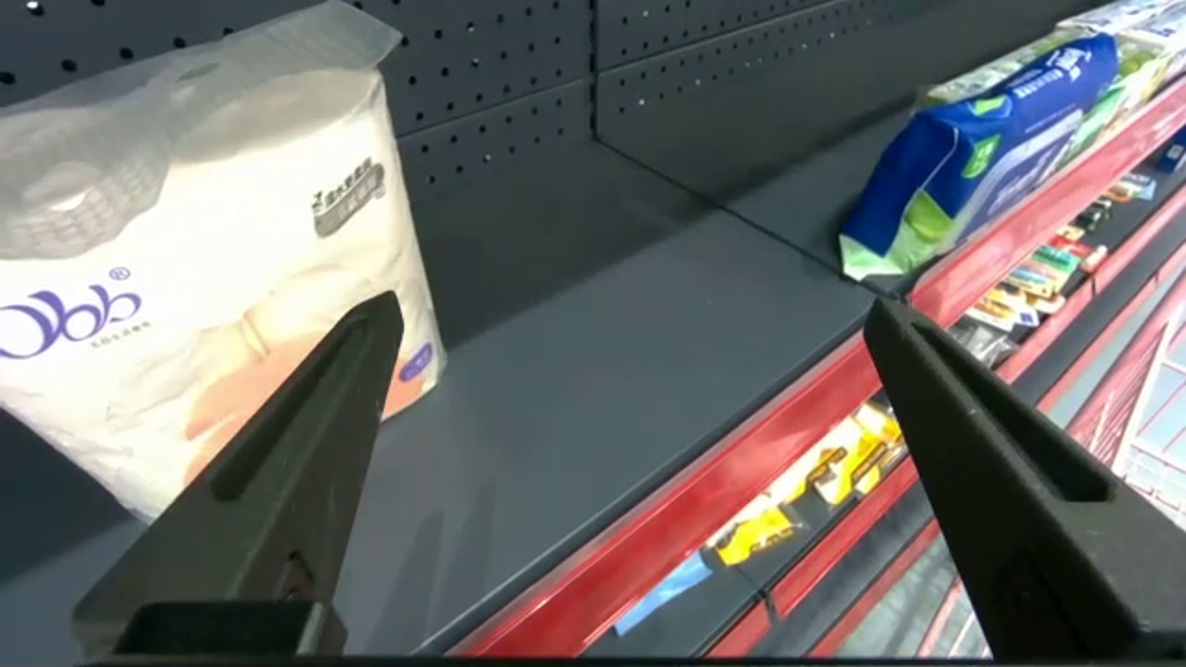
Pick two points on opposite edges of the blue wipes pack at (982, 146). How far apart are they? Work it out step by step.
Real size ≈ 21.2 cm
Edges: (840, 251), (1119, 46)
Size in pixels = √((1119 - 840)² + (251 - 46)²) = 346 px
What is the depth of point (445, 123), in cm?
45.7
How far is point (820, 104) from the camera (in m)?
0.58
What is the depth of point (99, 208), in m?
0.18
